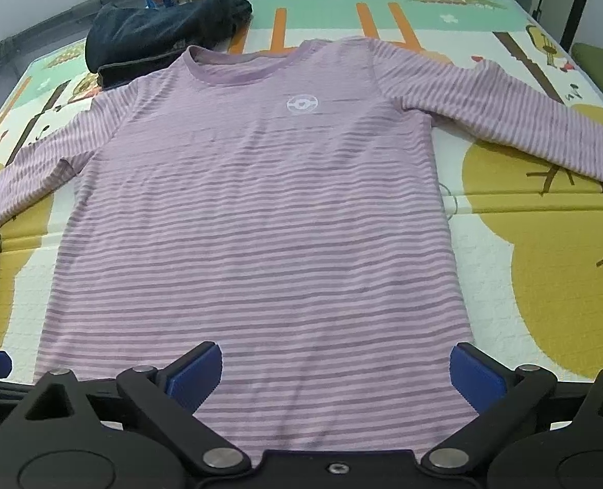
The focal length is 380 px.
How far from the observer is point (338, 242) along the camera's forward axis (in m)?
0.34

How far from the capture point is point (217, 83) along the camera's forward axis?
19.18 inches

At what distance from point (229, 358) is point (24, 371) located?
0.759 feet

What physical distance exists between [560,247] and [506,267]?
0.236ft

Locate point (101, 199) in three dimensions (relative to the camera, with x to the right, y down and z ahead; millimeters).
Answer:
(-229, -53, 400)

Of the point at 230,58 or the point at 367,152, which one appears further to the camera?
the point at 230,58

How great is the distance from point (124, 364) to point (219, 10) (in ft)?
1.67

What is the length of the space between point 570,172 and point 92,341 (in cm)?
53.8

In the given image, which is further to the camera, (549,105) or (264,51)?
(264,51)

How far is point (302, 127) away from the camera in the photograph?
423mm

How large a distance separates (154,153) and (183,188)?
7.7 cm

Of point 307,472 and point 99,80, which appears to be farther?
point 99,80

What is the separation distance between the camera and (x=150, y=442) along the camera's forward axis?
5.8 cm

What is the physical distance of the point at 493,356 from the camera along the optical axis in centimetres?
27.7

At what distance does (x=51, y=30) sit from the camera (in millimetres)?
1329

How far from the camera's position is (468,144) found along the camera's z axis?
39.6cm

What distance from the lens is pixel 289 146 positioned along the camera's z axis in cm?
41.1

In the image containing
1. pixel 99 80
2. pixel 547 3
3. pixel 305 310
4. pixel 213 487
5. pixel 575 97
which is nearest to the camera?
pixel 213 487

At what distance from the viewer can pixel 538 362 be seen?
267mm

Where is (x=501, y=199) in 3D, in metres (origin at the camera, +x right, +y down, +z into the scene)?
(0.203, -0.048, 0.356)

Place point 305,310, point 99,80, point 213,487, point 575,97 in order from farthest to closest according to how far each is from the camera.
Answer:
point 99,80
point 575,97
point 305,310
point 213,487

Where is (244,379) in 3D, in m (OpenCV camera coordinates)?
(-0.046, 0.104, 0.287)

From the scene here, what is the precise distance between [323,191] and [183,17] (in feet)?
1.40
